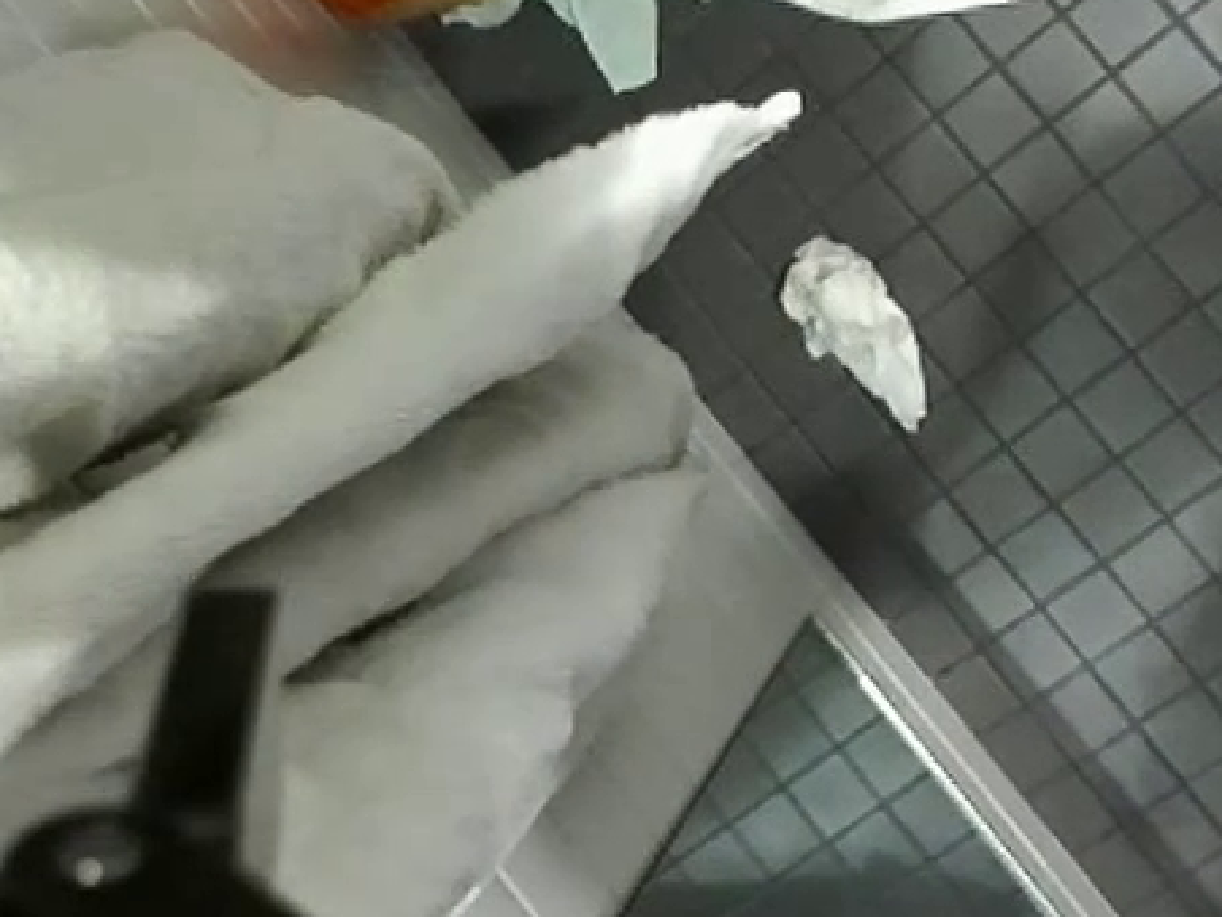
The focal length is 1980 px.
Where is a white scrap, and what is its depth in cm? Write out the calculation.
Location: (842, 309)
Opposite edges: (803, 247), (915, 429)
Span in pixels = sqrt((915 - 803)^2 + (429 - 247)^2) = 214 px
Physical span: about 15.9 cm
Distance from the camera = focal length * physical span / span in pixels = 1980 * 15.9 / 214 = 147.1 cm
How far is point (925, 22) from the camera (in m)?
1.400
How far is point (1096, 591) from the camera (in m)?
1.449
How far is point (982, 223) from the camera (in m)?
1.424
